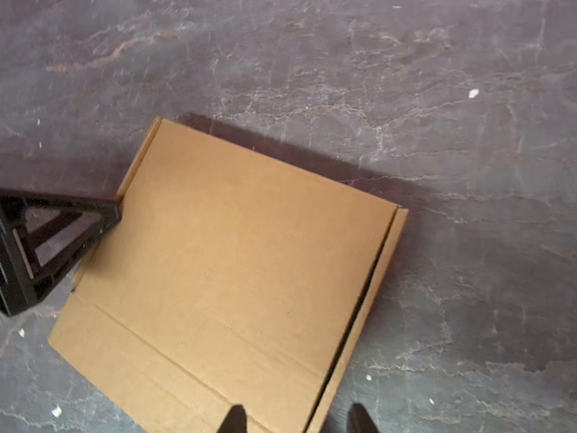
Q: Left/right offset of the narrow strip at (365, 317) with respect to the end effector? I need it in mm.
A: right 43
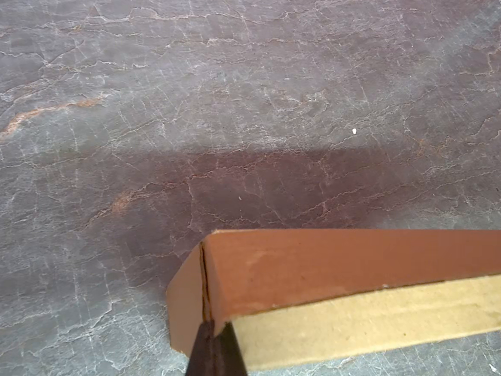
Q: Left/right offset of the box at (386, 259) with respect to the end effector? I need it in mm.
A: right 71
